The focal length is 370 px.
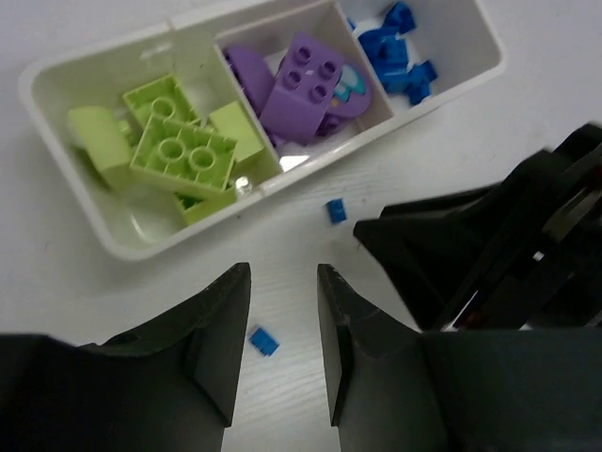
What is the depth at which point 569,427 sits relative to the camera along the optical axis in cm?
2.9

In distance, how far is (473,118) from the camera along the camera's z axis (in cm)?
31.5

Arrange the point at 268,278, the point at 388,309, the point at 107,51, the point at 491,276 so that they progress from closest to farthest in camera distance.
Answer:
the point at 491,276, the point at 107,51, the point at 268,278, the point at 388,309

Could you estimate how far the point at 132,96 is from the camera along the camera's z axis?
0.203 meters

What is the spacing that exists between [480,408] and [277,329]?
218 mm

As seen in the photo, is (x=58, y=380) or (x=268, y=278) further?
(x=268, y=278)

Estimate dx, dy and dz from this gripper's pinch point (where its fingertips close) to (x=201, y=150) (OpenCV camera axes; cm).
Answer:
(-4.6, -5.8, 3.9)

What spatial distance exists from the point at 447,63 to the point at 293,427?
0.284 metres

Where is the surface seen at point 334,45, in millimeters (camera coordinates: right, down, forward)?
(21, -126, 249)

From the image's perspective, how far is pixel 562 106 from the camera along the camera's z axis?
353 millimetres

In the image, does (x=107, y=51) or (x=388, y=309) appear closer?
(x=107, y=51)

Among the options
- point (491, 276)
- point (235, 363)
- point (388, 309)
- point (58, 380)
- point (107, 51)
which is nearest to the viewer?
point (58, 380)

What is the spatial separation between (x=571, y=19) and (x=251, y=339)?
440mm

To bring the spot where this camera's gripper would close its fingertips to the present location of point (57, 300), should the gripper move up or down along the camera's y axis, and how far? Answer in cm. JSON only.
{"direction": "down", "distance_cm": 2.2}

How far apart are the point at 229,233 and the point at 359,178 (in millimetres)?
104

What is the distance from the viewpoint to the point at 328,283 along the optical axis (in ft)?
0.386

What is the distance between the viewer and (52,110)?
0.166 meters

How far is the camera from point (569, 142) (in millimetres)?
153

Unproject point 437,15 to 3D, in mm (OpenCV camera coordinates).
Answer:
(99, -159, 268)

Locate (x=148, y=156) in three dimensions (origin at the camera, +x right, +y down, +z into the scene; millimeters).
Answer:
(-79, -38, 187)

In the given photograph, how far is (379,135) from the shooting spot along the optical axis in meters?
0.207

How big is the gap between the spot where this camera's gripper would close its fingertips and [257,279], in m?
0.094

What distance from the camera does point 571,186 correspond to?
117 millimetres

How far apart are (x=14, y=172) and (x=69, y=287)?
0.070 m

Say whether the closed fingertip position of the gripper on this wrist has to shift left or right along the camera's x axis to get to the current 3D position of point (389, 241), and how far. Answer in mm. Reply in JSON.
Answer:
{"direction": "right", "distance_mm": 54}

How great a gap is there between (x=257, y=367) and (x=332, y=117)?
16.5 cm

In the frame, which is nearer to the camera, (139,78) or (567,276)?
(567,276)
